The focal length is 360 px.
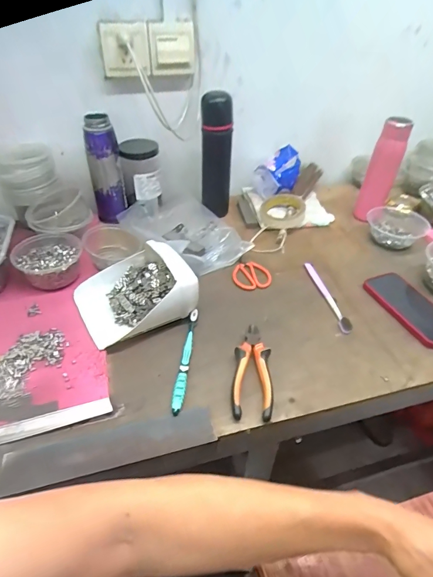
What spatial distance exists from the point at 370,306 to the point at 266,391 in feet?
0.881

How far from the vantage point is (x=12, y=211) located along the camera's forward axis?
750 mm

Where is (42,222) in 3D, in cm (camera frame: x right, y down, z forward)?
(-31.4, -11.9, 65.5)

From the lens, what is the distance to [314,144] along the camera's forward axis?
103.4 centimetres

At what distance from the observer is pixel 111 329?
1.873ft

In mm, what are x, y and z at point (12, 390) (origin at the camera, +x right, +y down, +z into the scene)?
(-273, 137, 486)

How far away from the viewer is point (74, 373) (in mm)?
508

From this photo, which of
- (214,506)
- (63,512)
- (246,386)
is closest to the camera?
(63,512)

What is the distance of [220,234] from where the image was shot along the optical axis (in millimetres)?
767

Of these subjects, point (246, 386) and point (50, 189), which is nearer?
point (246, 386)

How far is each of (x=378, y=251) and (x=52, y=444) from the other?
684mm

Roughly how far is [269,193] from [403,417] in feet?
2.713

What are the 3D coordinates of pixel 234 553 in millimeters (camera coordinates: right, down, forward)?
(15, 211, 289)

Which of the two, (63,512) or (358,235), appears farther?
(358,235)

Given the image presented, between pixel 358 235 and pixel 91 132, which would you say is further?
pixel 358 235

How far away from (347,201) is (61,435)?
2.584 feet

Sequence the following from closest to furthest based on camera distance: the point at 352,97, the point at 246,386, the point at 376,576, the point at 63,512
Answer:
the point at 63,512, the point at 376,576, the point at 246,386, the point at 352,97

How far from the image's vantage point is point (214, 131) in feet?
2.377

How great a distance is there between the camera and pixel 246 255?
0.718 metres

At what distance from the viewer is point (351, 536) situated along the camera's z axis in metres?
0.286

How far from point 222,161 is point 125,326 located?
1.369ft

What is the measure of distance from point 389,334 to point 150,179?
55.8cm

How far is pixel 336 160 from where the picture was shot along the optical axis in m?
1.056
